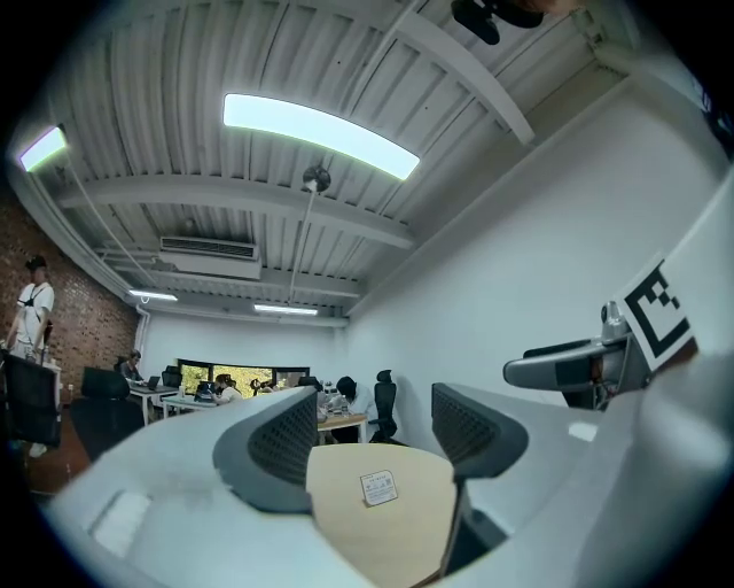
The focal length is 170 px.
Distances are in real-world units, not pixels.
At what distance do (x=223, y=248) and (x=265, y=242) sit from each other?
1.914 ft

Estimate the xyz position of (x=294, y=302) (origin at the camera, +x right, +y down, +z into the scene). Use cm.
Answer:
(-194.1, 7.7, 406.6)

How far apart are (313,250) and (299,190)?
1025 millimetres

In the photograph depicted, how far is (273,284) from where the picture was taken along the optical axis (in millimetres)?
2633

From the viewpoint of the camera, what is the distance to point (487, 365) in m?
1.238

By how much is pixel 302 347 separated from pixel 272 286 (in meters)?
2.021

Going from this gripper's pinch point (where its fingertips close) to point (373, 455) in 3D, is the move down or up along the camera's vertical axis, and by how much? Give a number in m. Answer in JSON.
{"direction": "down", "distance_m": 0.802}

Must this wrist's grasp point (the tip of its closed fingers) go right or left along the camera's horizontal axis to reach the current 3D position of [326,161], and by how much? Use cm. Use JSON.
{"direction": "left", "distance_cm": 42.4}

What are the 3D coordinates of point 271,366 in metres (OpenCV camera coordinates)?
(-2.438, 1.621, 3.669)

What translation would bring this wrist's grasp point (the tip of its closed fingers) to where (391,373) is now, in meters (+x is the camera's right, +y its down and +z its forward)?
(0.270, 1.038, 2.311)

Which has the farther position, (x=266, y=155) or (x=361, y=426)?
(x=361, y=426)

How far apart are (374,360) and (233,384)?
3.065 metres

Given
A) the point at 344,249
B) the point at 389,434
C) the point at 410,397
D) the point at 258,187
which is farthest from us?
the point at 344,249

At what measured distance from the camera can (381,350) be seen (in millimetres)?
2713

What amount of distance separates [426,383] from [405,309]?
0.966 m

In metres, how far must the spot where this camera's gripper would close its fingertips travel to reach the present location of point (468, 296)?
1.636

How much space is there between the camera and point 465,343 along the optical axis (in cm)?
146.7

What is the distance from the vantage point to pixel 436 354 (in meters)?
1.752

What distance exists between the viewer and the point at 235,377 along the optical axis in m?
3.207

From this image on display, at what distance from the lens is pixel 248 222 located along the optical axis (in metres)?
1.730

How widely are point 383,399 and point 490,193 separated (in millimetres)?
2566

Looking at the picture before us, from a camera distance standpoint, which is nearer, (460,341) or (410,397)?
(460,341)

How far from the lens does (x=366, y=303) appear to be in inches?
132.18

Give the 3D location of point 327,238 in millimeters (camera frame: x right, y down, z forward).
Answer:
(-615, -833, 2240)

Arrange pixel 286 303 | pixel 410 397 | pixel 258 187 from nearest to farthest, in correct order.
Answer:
pixel 258 187
pixel 410 397
pixel 286 303

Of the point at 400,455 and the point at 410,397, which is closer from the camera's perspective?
the point at 400,455

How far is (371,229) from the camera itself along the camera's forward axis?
5.764 ft
